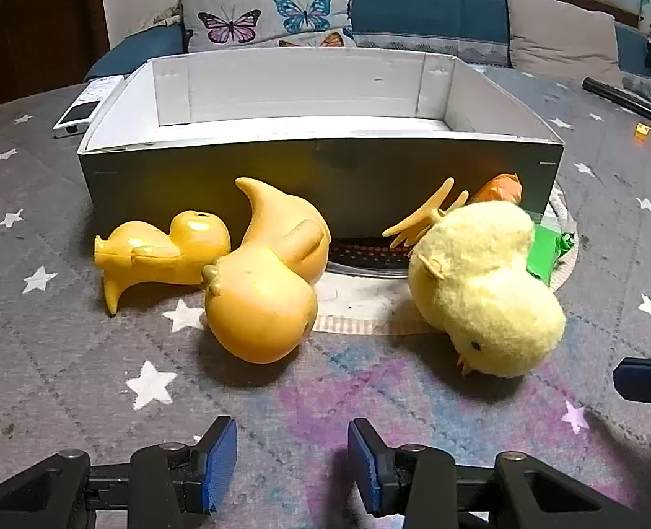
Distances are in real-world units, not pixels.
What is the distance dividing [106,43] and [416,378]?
6.997 ft

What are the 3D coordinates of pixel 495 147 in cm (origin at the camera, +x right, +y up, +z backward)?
(9.6, 6.8, -24.3)

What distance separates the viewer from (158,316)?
22.2cm

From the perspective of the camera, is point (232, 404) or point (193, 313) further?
point (193, 313)

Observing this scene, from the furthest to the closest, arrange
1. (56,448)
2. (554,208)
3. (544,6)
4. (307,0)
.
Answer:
(544,6) > (307,0) > (554,208) > (56,448)

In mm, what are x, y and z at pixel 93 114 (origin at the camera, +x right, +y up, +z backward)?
(-235, 161, -416)

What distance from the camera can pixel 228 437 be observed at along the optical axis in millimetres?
133

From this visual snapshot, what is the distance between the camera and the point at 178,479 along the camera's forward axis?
0.096 meters

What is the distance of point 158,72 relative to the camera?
0.357 metres

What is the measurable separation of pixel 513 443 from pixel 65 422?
196mm

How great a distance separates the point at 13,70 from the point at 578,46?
9.020 feet

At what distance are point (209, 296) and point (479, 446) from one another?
0.127 m

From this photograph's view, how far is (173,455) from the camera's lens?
103 millimetres

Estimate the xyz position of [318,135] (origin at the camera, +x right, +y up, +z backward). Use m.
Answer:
(-0.003, 0.065, -0.228)

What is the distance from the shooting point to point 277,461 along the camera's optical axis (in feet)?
0.542

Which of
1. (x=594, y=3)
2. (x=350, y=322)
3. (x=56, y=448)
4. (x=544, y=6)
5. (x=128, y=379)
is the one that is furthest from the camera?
(x=594, y=3)

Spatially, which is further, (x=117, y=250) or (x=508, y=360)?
(x=117, y=250)

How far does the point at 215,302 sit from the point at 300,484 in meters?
0.077

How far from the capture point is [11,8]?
164.6 cm

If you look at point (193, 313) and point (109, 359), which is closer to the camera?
point (109, 359)

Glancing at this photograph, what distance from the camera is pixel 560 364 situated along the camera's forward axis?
206 millimetres

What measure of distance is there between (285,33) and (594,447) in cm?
160.9

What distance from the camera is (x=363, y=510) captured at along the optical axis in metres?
0.151
